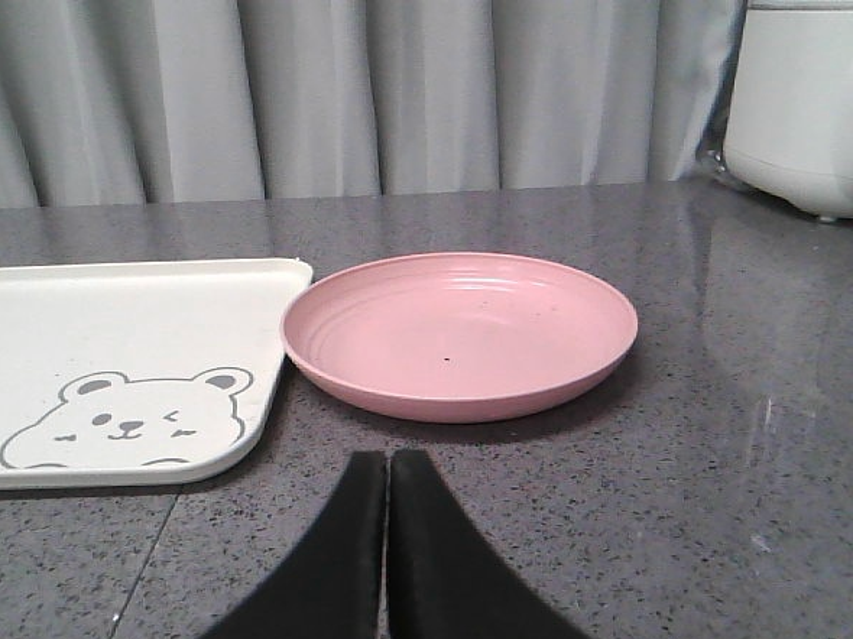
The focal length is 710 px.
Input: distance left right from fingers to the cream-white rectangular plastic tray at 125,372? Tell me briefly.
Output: Approximately 14.6 centimeters left.
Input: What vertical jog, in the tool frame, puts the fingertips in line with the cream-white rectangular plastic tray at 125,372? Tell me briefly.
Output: Go 10.0 centimeters down.
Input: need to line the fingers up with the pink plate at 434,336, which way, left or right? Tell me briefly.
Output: Right for the pink plate at 434,336.
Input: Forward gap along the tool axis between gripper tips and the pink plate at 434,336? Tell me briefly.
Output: 29.1 centimeters forward.
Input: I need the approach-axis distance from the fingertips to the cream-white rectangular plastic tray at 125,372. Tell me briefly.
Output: 27.1 centimeters ahead.
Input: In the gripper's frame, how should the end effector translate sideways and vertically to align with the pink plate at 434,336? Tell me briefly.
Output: The gripper should go 3.1 centimeters right and 8.7 centimeters down.
